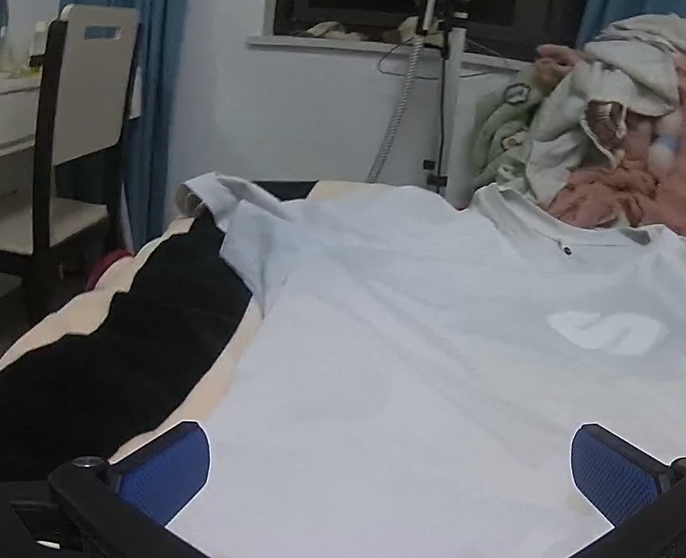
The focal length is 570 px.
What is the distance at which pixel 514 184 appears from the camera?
49.09 inches

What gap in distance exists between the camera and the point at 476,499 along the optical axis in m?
0.257

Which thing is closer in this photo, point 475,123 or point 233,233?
point 233,233

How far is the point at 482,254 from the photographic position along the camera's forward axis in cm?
52.8

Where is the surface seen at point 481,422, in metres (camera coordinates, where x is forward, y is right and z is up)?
(0.310, 0.078, -0.082)

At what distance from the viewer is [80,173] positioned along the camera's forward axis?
1.711m

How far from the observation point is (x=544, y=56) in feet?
4.246

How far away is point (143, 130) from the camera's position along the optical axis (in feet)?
5.615

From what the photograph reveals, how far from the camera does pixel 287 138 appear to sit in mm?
1739

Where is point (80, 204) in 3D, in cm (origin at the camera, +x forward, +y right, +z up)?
(140.6, -70.9, 20.2)

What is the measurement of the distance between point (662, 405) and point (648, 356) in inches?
2.34

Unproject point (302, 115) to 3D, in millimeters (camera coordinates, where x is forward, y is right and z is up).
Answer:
(1711, -131, 505)

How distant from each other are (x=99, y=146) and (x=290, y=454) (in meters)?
1.180

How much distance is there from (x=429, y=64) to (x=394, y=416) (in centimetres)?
134.1

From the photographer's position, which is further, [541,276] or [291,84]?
[291,84]

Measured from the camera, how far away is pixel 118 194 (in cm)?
143.0

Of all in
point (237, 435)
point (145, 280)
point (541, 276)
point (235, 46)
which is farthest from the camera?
point (235, 46)

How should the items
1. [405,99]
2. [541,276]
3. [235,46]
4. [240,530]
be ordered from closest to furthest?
[240,530], [541,276], [405,99], [235,46]

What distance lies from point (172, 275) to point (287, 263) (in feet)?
0.300

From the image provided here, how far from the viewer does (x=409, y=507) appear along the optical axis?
250 millimetres

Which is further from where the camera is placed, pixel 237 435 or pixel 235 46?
pixel 235 46

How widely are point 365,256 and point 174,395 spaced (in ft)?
0.777

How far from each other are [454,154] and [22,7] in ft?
4.597
